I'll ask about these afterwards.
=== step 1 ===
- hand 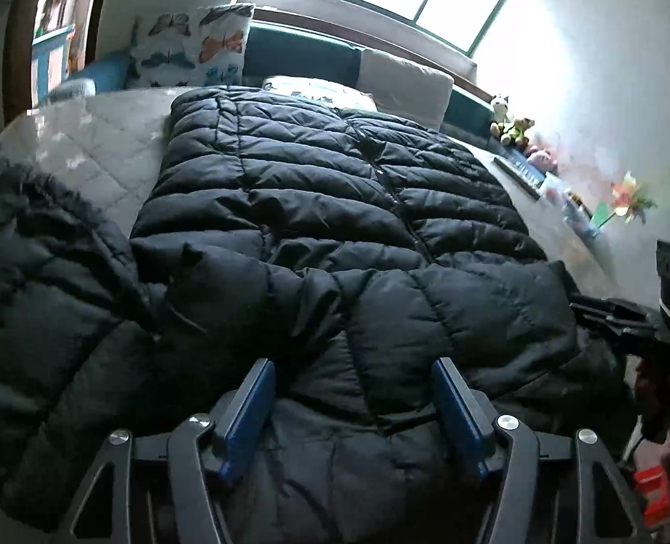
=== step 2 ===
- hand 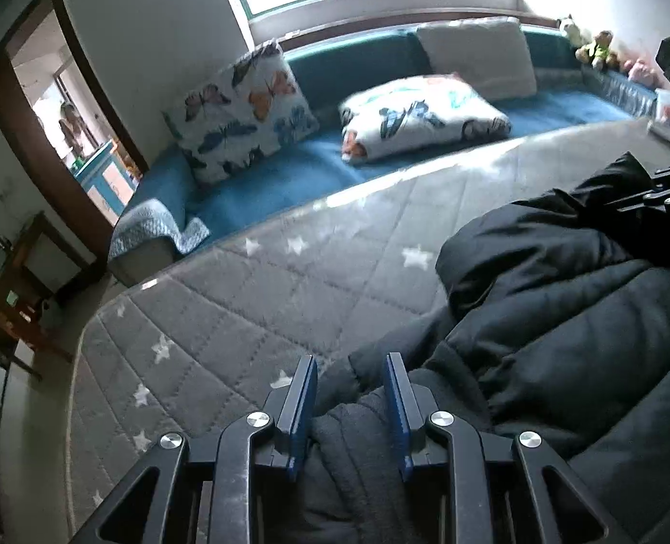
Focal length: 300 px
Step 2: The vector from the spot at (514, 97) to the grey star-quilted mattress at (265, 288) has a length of 71.2 inches.
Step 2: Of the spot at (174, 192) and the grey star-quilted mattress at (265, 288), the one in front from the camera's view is the grey star-quilted mattress at (265, 288).
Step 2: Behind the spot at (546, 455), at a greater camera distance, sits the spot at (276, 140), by 53.0 inches.
